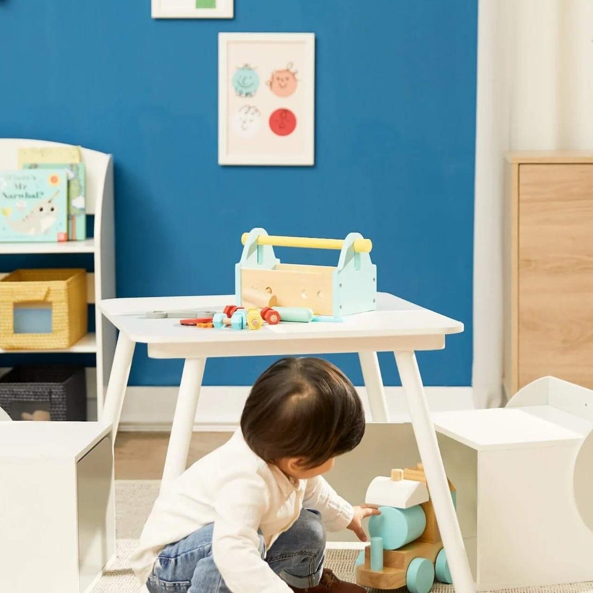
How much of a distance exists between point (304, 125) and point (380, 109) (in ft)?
0.78

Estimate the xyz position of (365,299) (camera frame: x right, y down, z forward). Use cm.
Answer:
(13, 1, 208)

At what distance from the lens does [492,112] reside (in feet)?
10.7

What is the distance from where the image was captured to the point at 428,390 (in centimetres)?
343

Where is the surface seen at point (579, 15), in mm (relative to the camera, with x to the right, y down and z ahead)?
(850, -845, 3292)

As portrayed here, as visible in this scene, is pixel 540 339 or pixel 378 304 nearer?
pixel 378 304

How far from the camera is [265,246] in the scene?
2.20 metres

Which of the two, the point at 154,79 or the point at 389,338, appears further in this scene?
the point at 154,79

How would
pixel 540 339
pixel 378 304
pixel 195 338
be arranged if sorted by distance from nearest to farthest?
pixel 195 338, pixel 378 304, pixel 540 339

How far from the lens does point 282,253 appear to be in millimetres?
3414

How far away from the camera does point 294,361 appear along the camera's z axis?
1.70m

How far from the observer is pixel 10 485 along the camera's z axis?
6.24ft

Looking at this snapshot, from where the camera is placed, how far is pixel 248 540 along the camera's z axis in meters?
1.64

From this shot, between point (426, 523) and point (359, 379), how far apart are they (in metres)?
1.42

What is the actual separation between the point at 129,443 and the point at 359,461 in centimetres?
113

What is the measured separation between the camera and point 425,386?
3.43 meters

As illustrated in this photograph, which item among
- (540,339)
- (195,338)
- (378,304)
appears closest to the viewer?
(195,338)

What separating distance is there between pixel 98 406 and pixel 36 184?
668 millimetres

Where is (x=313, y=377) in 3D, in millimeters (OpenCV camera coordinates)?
(26, 122, 1661)

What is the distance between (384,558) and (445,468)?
0.96 ft

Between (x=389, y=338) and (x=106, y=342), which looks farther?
(x=106, y=342)

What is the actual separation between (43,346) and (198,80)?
3.05 ft

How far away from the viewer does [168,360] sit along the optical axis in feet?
11.3
